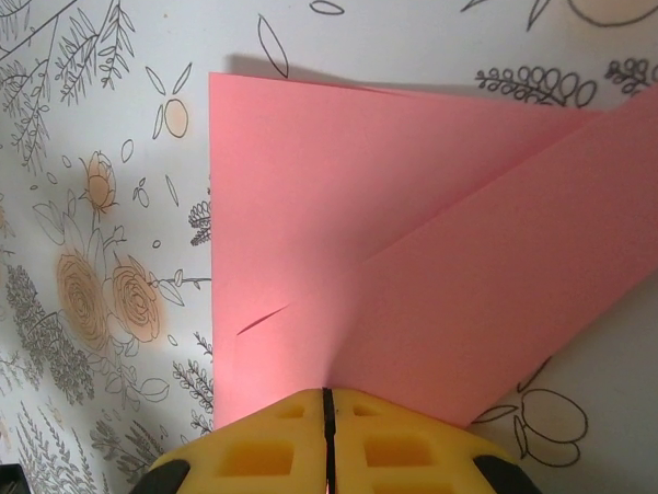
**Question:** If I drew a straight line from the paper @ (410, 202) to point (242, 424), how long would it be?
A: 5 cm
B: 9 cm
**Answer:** A

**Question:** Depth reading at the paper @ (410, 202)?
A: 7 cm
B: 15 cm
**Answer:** A

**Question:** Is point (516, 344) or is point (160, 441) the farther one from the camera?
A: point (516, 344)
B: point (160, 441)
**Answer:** B

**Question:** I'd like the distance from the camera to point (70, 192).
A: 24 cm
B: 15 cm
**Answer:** B

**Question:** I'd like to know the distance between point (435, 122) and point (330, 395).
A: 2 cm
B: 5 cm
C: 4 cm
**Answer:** B

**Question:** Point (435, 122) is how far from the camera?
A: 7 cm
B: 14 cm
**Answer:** A

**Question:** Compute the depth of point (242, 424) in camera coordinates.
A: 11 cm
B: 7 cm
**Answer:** B

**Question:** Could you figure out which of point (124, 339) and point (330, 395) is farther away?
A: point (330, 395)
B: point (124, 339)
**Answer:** B

